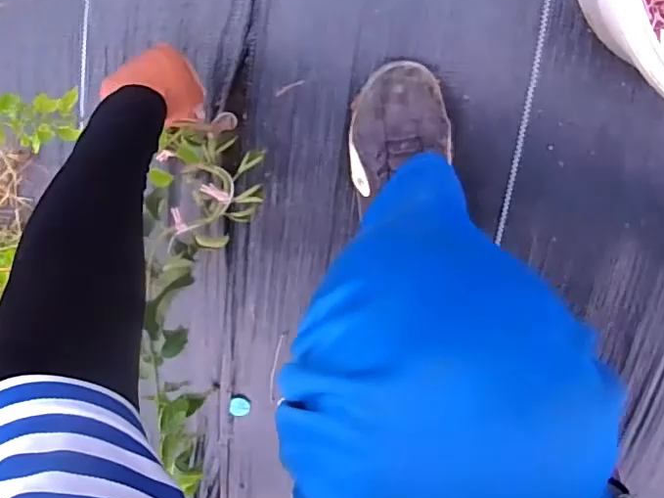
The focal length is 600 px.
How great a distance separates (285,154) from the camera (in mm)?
632

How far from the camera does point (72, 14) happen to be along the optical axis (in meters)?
0.593

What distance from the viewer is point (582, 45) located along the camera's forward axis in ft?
1.814

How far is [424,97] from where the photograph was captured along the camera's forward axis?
0.565 meters

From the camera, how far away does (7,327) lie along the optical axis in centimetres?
27.9

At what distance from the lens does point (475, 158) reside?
619 millimetres

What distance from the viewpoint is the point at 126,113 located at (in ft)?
1.318

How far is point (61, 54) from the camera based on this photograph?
24.31 inches
